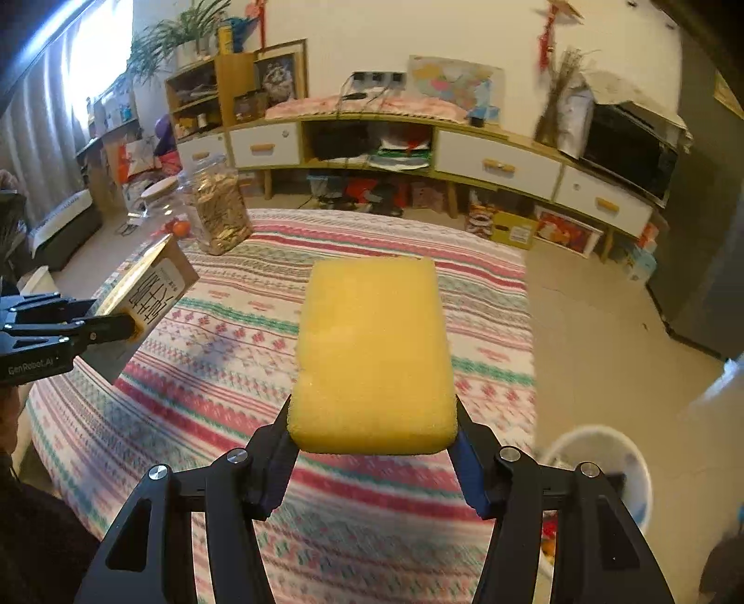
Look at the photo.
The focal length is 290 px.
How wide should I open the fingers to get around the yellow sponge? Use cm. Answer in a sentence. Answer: The breadth of the yellow sponge is about 5.8 cm.
